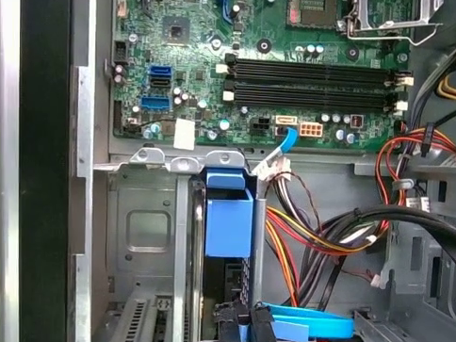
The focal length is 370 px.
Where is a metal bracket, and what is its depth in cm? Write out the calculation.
Position in the image: (359, 24)
Endpoints: (353, 3), (440, 5)
Size in pixels = √((440 - 353)² + (5 - 3)²) = 87 px
Physical size ≈ 6.5 cm
Distance = focal length · physical size / size in pixels = 370 · 6.5 / 87 = 27.6 cm
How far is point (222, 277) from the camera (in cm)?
17.4
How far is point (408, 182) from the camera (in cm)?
28.7
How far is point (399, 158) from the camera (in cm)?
30.8
